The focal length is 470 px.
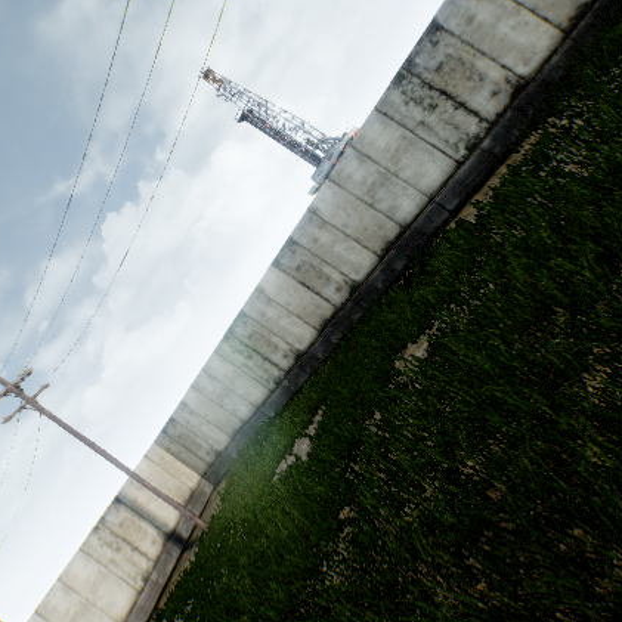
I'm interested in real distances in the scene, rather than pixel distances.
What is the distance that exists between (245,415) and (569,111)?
15.5m

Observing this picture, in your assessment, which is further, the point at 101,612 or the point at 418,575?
the point at 101,612

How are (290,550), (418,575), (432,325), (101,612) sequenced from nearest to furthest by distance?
(418,575) < (290,550) < (432,325) < (101,612)

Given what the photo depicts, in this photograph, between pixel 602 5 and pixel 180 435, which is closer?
pixel 602 5

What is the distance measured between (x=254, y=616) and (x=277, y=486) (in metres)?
3.92

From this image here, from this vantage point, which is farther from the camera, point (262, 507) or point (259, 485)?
point (259, 485)

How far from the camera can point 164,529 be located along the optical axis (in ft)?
67.0

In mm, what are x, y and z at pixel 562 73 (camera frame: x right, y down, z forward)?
(6080, -5887, 12215)

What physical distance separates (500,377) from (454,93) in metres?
9.29

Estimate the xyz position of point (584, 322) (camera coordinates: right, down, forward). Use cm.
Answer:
(304, 10, 585)

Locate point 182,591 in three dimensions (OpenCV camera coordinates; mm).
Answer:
(-4011, 8580, 14681)

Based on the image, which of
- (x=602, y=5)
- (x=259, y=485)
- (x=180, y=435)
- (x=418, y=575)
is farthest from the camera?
(x=180, y=435)

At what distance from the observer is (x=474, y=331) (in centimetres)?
832

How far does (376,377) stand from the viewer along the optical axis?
1076cm

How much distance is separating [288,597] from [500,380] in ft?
16.2

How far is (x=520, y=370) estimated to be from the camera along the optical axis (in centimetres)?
617

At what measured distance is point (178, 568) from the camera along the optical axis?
1947 cm

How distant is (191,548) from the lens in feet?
63.9

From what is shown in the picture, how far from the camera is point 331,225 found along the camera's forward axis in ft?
50.9

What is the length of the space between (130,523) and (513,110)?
20.4 meters

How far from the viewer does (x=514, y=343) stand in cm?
730

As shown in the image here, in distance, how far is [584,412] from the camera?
495 cm

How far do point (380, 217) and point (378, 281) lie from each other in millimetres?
2175
